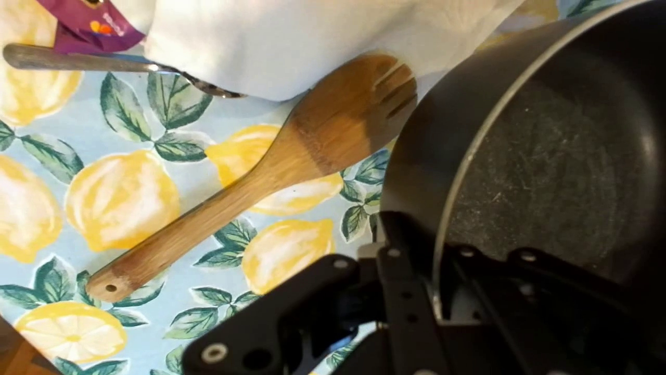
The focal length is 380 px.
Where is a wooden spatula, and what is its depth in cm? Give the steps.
Pixel: (250, 183)
Edges: (89, 280), (411, 74)
Size in the image = sqrt((411 - 89)^2 + (280 - 74)^2) = 382 px
Real size: about 26.6 cm
Distance = focal length * real size / size in the image = 380 * 26.6 / 382 = 26.5 cm
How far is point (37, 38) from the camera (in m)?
0.197
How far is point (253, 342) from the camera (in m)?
0.087
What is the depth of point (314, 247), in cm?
30.9
